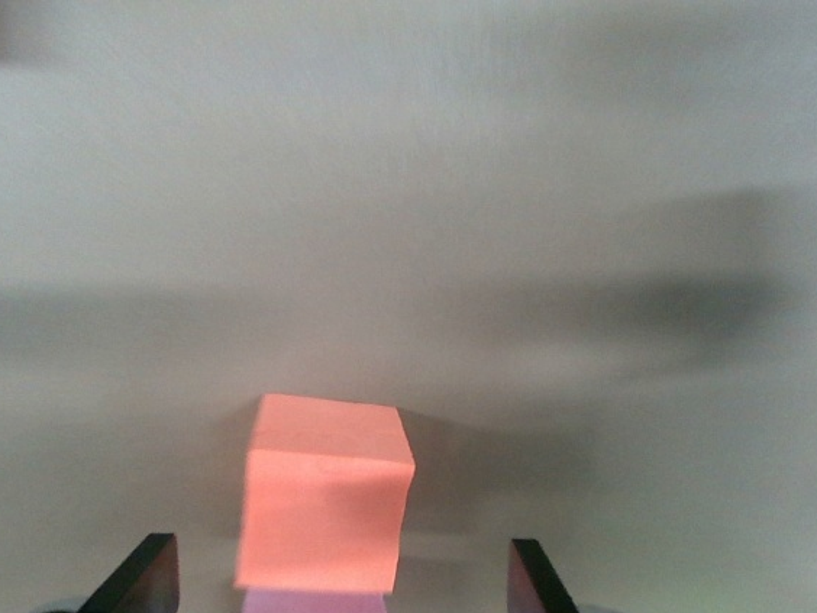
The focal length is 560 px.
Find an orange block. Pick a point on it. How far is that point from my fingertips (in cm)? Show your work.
Where the fingertips would meet: pixel (344, 566), depth ≈ 16.4 cm
Orange block: pixel (328, 463), depth ≈ 20.2 cm
Forward = object depth - fingertip depth = 20.2 - 16.4 = 3.8 cm
Right of the fingertips ≈ -0.8 cm
Down from the fingertips ≈ -2.3 cm
Total distance = sqrt(forward^2 + right^2 + down^2) = sqrt(3.8^2 + (-0.8)^2 + (-2.3)^2) = 4.5 cm
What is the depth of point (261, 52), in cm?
22.0
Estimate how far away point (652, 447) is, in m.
0.29
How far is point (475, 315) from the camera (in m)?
0.26
